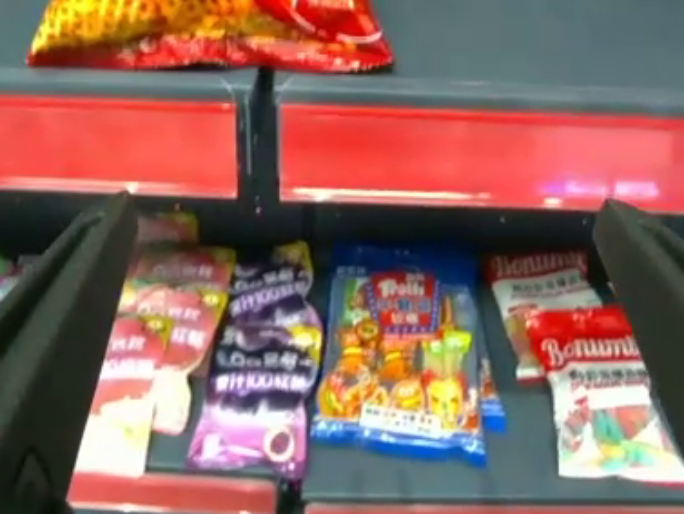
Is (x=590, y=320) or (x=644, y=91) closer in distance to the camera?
(x=644, y=91)

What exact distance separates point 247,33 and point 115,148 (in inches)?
2.73

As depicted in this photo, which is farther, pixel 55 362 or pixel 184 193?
pixel 184 193

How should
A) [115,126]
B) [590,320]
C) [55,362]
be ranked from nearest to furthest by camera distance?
[55,362]
[115,126]
[590,320]

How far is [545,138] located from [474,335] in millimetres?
400

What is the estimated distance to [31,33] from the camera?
0.879ft

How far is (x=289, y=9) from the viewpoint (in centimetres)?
22.9

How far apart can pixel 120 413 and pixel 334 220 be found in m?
0.314

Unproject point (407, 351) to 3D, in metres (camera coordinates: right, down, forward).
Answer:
(0.063, 0.092, 0.590)

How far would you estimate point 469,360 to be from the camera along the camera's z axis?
1.937 ft

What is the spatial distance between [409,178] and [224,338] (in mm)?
411

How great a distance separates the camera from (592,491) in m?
0.561

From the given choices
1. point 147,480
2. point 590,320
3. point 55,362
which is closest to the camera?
point 55,362

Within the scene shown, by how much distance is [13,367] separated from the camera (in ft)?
0.257

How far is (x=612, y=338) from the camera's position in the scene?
65.2 cm

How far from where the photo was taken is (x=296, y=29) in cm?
23.5

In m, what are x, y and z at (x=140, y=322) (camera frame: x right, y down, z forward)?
(-0.205, 0.066, 0.605)

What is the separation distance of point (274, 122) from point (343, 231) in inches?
18.26

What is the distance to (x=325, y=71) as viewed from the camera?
243 millimetres

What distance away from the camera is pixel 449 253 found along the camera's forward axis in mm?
690

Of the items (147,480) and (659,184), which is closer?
(659,184)

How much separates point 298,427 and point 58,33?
0.412 meters

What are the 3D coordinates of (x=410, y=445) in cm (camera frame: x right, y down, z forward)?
(6.0, 16.8, 54.0)
